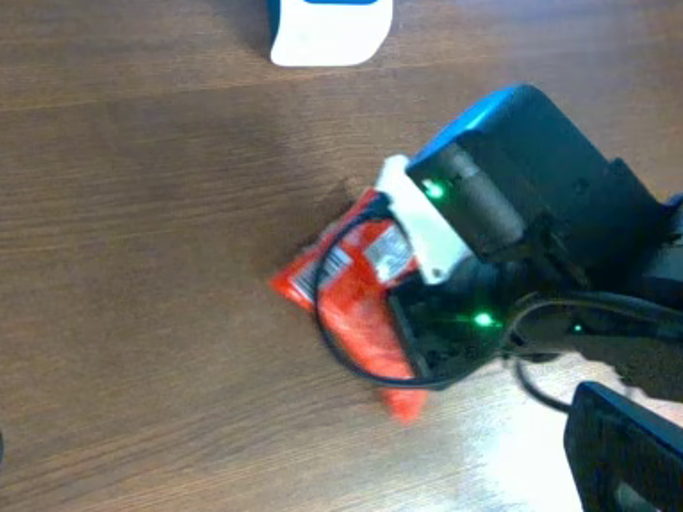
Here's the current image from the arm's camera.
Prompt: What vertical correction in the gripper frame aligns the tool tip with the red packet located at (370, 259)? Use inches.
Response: Down by 5 in.

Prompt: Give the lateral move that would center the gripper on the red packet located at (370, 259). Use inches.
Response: Right by 2 in.

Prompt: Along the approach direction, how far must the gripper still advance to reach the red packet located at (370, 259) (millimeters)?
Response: 284 mm.

